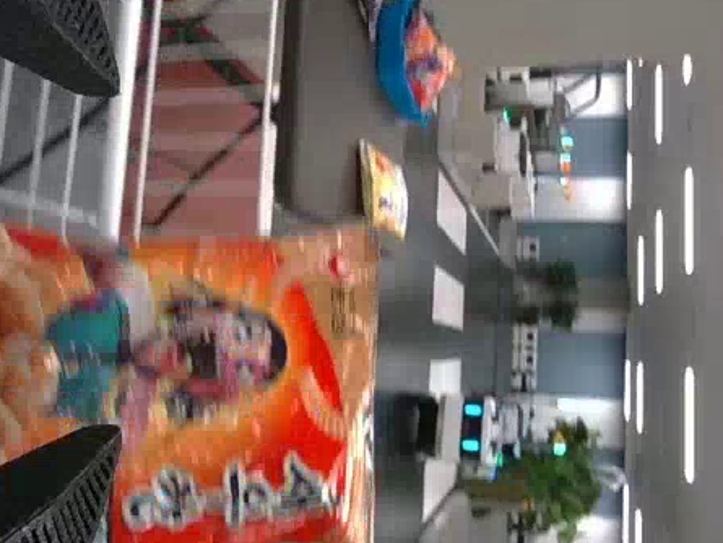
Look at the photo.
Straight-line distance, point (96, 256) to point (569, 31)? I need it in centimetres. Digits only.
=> 203.4
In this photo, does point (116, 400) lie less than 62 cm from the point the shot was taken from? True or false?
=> True.
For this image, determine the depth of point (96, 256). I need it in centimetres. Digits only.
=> 27.5
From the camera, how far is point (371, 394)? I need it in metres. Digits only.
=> 0.339
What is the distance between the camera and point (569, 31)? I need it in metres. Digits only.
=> 1.997
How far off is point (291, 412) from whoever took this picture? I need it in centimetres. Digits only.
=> 29.7
